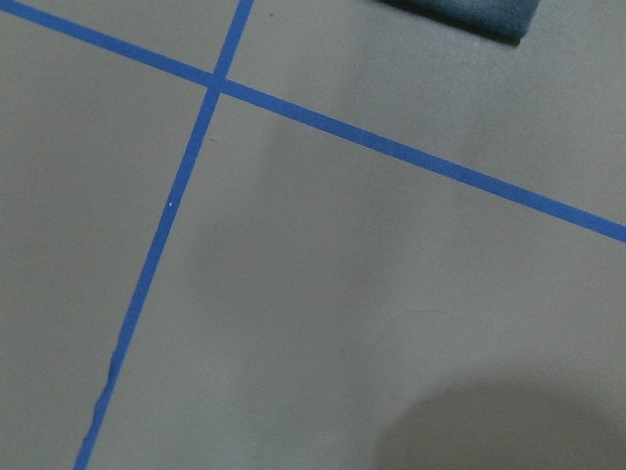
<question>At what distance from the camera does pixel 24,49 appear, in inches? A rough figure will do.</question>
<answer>~13 inches.</answer>
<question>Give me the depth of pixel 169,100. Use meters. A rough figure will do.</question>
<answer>~0.32 meters.</answer>
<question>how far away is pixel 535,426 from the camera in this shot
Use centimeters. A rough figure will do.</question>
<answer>~31 centimeters.</answer>
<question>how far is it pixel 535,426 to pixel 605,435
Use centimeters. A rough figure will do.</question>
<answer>~5 centimeters.</answer>
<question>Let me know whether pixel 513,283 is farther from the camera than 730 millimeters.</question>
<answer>No.</answer>
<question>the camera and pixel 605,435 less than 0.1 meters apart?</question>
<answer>No.</answer>
